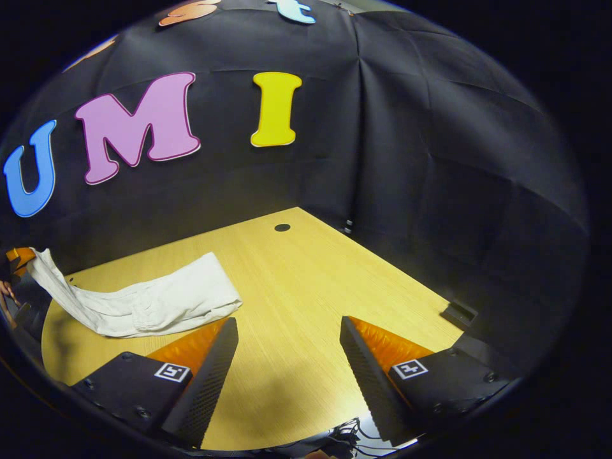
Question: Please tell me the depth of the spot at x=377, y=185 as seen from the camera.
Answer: 75.1 centimeters

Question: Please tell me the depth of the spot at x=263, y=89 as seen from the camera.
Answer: 46.4 centimeters

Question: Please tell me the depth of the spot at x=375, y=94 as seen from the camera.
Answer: 58.7 centimeters

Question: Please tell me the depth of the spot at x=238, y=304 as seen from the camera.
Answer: 38.3 centimeters

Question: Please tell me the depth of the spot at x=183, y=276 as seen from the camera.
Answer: 39.9 centimeters

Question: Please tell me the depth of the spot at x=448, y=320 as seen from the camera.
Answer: 30.1 centimeters

